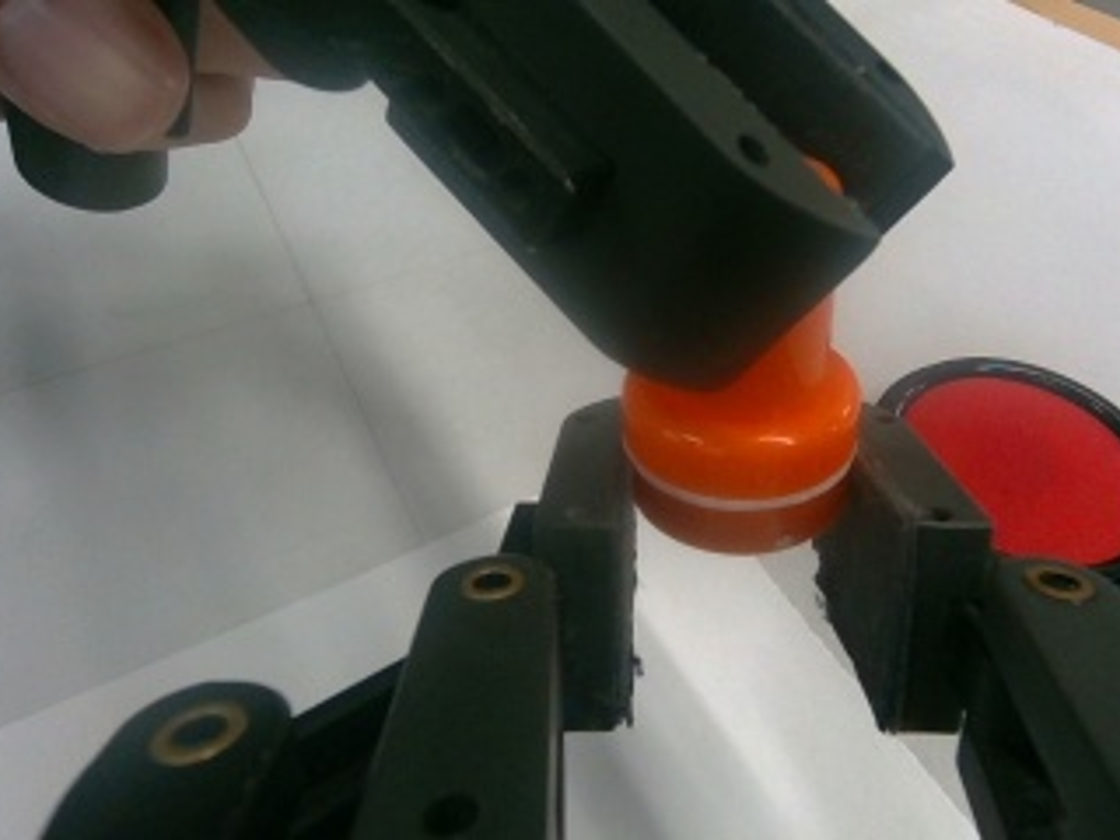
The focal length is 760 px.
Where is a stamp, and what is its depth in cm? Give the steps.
Location: (743, 442)
Edge pixels: (634, 481), (859, 405)
Apparent size = √((859 - 634)² + (481 - 405)²) = 237 px
Actual size ≈ 2.5 cm
Depth = focal length × actual size / apparent size = 760 × 2.5 / 237 = 8.0 cm
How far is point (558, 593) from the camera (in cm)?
7.1
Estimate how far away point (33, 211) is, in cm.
24.2
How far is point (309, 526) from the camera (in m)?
0.17
